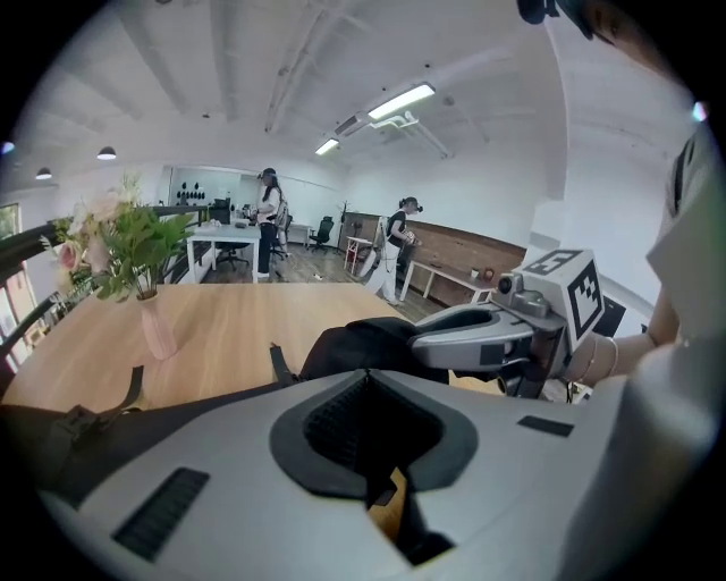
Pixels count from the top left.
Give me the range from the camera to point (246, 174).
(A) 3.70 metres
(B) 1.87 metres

(A) 3.70 metres

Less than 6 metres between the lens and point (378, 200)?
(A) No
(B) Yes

(B) Yes

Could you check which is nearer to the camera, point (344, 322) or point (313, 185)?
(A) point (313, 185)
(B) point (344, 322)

(B) point (344, 322)

